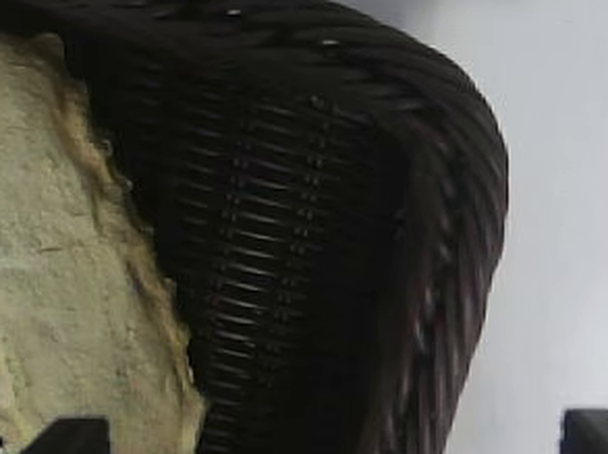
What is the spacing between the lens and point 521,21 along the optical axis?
0.32m

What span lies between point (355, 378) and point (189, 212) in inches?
2.69

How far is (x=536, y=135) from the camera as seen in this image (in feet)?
1.06

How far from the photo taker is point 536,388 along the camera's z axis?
0.33m

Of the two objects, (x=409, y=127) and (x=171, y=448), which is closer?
(x=409, y=127)

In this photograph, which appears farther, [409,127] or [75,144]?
[75,144]

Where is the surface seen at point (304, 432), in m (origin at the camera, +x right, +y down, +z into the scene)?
(0.000, 0.060, 0.311)

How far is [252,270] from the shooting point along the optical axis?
310mm

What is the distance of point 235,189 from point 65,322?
6.3 cm

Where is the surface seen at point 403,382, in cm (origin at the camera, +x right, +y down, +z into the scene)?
(1.9, 3.0, 20.5)

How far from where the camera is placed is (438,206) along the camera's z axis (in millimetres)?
199

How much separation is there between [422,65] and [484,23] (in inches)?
5.18

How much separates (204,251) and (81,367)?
54mm

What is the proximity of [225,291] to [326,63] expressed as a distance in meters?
0.12

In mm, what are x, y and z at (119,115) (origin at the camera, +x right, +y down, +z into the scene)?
(-54, -33, 312)

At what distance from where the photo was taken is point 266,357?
312 millimetres

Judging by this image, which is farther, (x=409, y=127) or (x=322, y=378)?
(x=322, y=378)

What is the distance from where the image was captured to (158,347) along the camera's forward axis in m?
0.28

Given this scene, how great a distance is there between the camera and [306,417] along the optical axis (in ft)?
1.02

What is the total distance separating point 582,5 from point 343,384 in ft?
0.43

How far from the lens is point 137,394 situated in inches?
11.13
